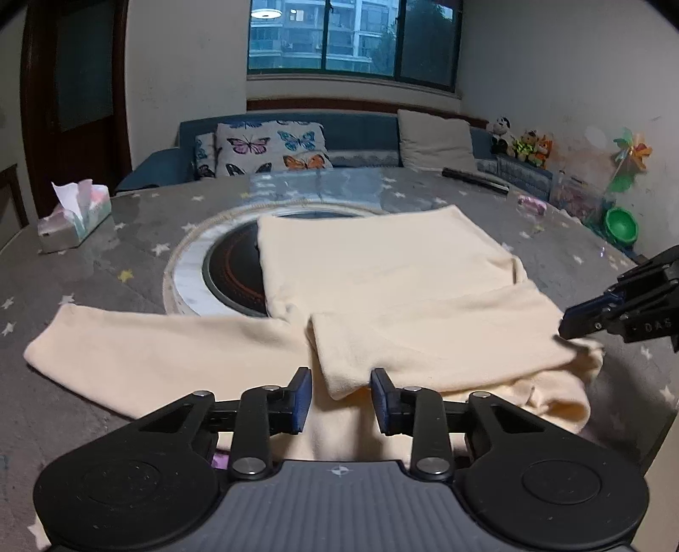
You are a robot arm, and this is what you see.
(1) Am I right that the cream long-sleeved garment @ (382, 272) is closer to the camera than the butterfly cushion @ (272, 147), or not?
Solution: yes
(2) Estimate the distance that separates the grey star-patterned table @ (106, 276) and the black remote @ (475, 181). Use centimetres.
Solution: 73 cm
(3) Of the black remote @ (475, 181) and the grey star-patterned table @ (106, 276), which lies nearer to the camera?
Solution: the grey star-patterned table
(4) the camera and pixel (311, 79) less than 90 cm apart?
Solution: no
(5) Pixel (576, 347) — depth? Use centimetres.
Solution: 21 cm
(6) Of pixel (238, 169) and pixel (475, 222), which lies nearer to the camera?
Solution: pixel (475, 222)
(7) ok so pixel (287, 238) and pixel (252, 276), which one is further away from the camera in this shot
Solution: pixel (287, 238)
